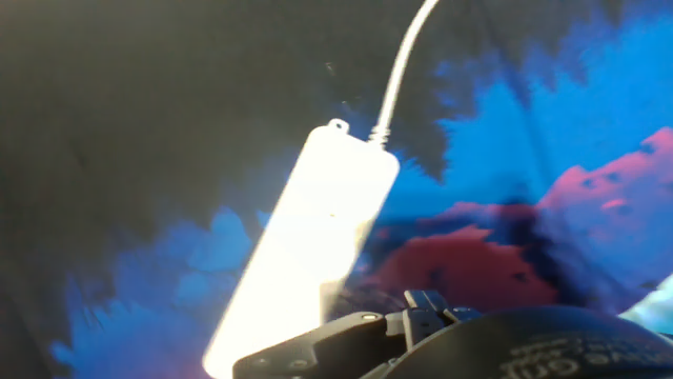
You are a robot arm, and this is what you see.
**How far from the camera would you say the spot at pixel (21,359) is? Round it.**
41 cm

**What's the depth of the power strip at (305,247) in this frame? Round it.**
40 cm

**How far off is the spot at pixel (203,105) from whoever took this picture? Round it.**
38 cm

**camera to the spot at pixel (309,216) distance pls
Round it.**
39 cm

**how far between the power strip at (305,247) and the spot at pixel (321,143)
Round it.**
9 cm

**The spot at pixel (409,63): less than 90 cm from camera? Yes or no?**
yes

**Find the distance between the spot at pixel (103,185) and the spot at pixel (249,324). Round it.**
17 cm

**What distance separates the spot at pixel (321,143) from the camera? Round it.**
38 cm

